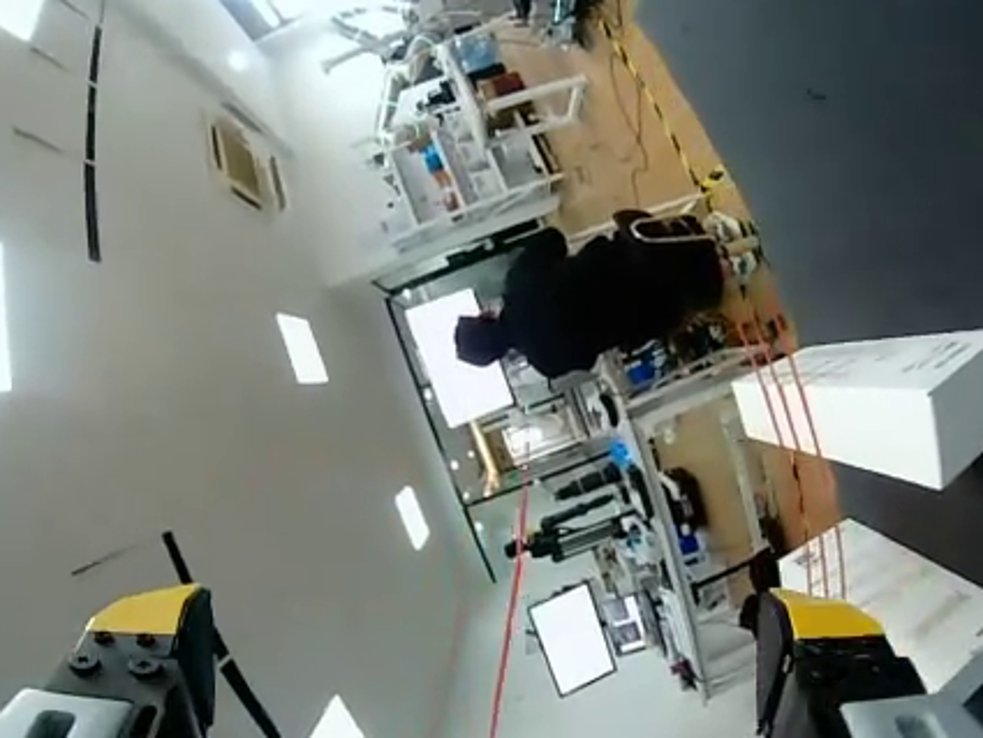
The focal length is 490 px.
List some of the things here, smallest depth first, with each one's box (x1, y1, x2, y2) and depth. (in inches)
- white workbench: [599, 349, 766, 701]; 78.3 in
- computer monitor: [405, 289, 513, 428]; 92.0 in
- computer monitor: [530, 583, 615, 696]; 92.7 in
- white workbench: [370, 42, 587, 275]; 169.7 in

